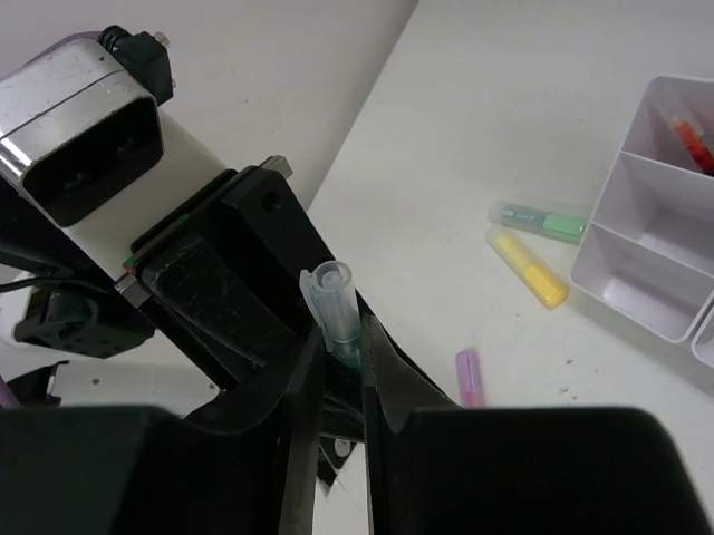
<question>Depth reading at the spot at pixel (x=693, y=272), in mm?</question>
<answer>Roughly 284mm.</answer>
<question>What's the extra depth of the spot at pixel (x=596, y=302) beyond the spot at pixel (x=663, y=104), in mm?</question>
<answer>Close to 110mm.</answer>
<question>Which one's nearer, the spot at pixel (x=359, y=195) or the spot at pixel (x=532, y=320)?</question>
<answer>The spot at pixel (x=532, y=320) is closest.</answer>
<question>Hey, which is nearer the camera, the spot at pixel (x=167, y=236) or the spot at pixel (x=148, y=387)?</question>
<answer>The spot at pixel (x=167, y=236) is nearer the lens.</answer>
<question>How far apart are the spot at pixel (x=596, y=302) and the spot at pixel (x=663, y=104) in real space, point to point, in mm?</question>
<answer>My estimate is 180mm.</answer>
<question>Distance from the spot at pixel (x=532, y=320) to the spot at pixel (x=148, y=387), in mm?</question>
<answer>It comes to 411mm.</answer>
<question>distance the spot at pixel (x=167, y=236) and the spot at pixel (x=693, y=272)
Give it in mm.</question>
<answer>The distance is about 313mm.</answer>
